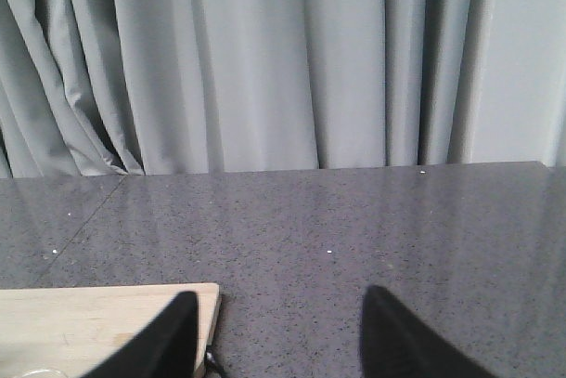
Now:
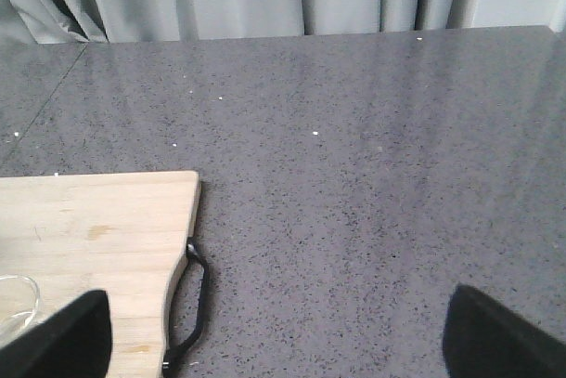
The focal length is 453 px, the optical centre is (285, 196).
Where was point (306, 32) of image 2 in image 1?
[320, 166]
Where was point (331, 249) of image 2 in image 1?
[346, 360]
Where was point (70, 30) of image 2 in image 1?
[112, 164]
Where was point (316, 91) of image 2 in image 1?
[330, 215]
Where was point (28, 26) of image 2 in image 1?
[75, 160]
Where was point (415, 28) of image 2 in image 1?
[418, 162]
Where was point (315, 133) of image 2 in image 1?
[329, 251]
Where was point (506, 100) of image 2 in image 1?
[507, 225]
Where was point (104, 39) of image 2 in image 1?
[141, 172]
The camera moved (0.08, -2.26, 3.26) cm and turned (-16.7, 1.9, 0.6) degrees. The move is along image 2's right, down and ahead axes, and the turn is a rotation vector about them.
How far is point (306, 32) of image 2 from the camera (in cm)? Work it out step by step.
Match in image 1: (320, 166)
Lens distortion: small
Corrected for the turn = (320, 166) rotated by (16.7, -1.9, -0.6) degrees = (306, 27)
Disparity in y = 27 - 32 = -5 px, too small to triangulate
Estimated depth ~ 68.0 cm
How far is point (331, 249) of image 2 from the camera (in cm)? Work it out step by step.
Match in image 1: (346, 360)
Lens distortion: small
Corrected for the turn = (346, 360) rotated by (16.7, -1.9, -0.6) degrees = (329, 220)
Disparity in y = 220 - 249 = -29 px
Pixels from centre = 220 - 196 = 24 px
Depth = (focal length * move down - pixels from centre * move ahead) / disparity = (453 * (-2.26) - 24 * 3.26) / (-29) = (-1023.78 - 78.24) / (-29) = -1102.02 / (-29) = 38.0 cm
